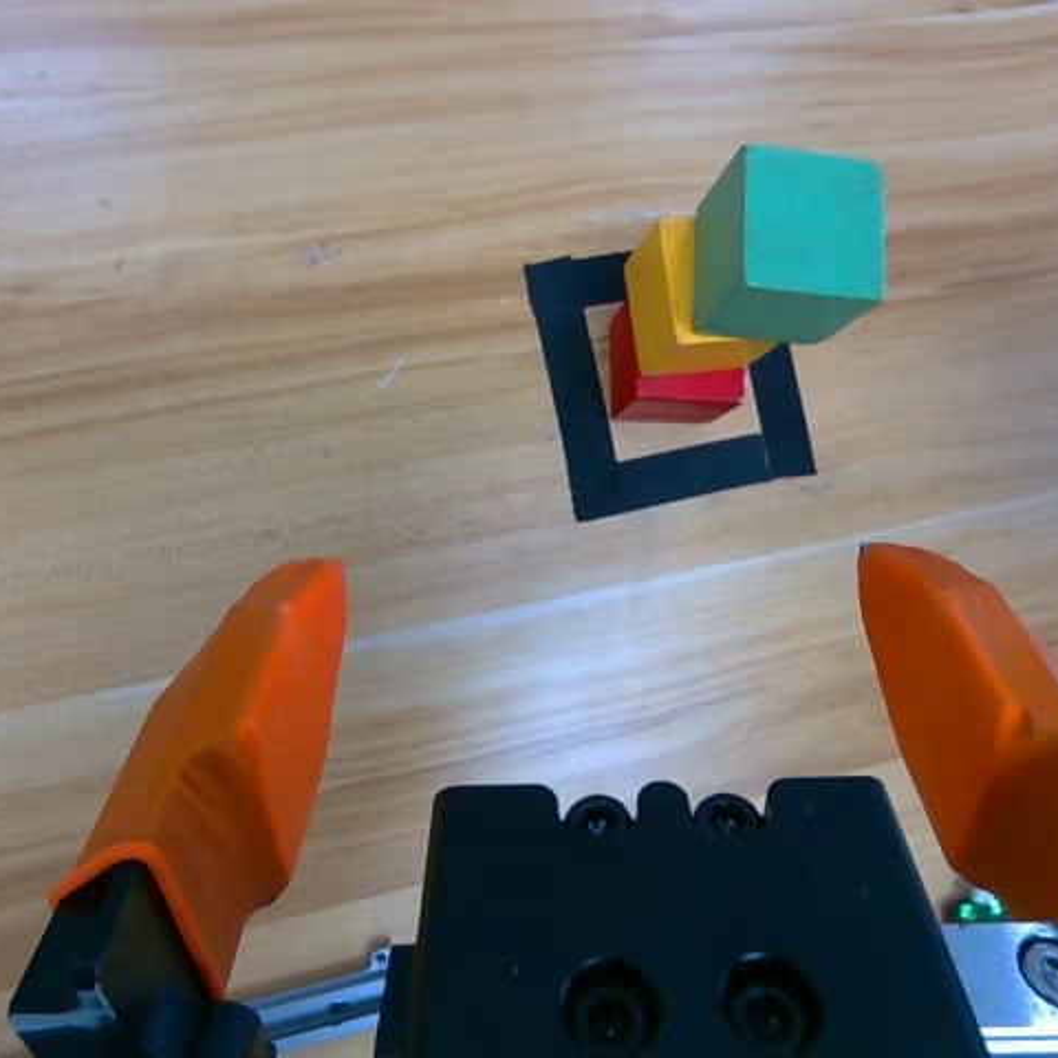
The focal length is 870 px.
- How far should the jaws open to grab the small teal-green cube at <790, 221>? No need to be exact. Tell me briefly.
- It measures about 5 centimetres.
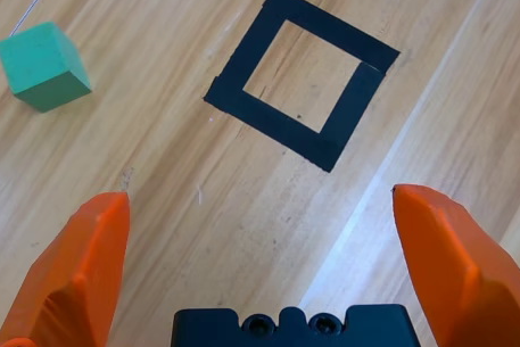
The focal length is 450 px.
- How far should the jaws open to grab the teal-green cube? No need to be exact. Tell me briefly.
- It measures about 5 centimetres.
